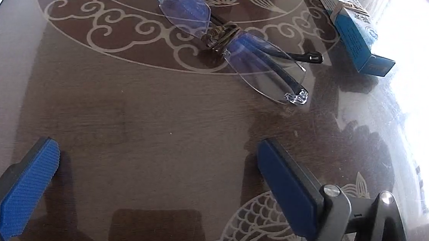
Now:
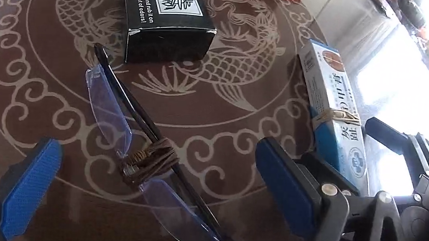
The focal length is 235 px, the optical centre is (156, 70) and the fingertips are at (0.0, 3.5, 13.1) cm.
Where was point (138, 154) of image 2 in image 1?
[215, 30]
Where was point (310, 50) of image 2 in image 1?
out of view
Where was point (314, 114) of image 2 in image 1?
[330, 12]
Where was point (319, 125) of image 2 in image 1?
[336, 16]
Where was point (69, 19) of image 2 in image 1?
out of view
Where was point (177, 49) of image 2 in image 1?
out of view
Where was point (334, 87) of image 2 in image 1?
out of view
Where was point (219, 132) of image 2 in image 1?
[265, 24]
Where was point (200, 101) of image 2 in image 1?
[245, 8]
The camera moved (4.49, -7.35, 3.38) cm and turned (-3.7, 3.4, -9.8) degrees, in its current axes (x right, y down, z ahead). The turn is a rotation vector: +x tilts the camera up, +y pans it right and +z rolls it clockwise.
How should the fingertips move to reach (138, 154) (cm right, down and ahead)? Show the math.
Same point in image 1: (215, 30)
Lens distortion: small
Corrected for the turn = (215, 30) rotated by (3.7, -3.4, 9.8) degrees = (208, 24)
Parallax in y = 24 - 154 = -130 px
Pixels from centre = 24 - 70 = -46 px
Depth = (focal length × move down - pixels from centre × move ahead) / parallax = (235 × (-7.35) - (-46) × 3.38) / (-130) = (-1727.25 - (-155.48)) / (-130) = -1571.77 / (-130) = 12.1 cm
Right of the camera ≈ -1.0 cm
Down from the camera ≈ 4.5 cm
Offset = (right, down, depth) - fingertips = (-1.0, 4.5, 12.1) - (0.0, 3.5, 13.1) = (-1.0, 1.0, -1.0) cm
Would the fingertips close on that exact spot? yes
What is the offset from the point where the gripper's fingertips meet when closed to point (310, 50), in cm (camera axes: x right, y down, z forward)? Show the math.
Same point in image 1: out of view, so can't triangulate
Depth ≈ 17.5 cm
Right of the camera ≈ 13.7 cm
Down from the camera ≈ -1.8 cm
Offset = (right, down, depth) - fingertips = (13.7, -1.8, 17.5) - (0.0, 3.5, 13.1) = (13.7, -5.3, 4.4) cm
Would the fingertips close on that exact spot? no
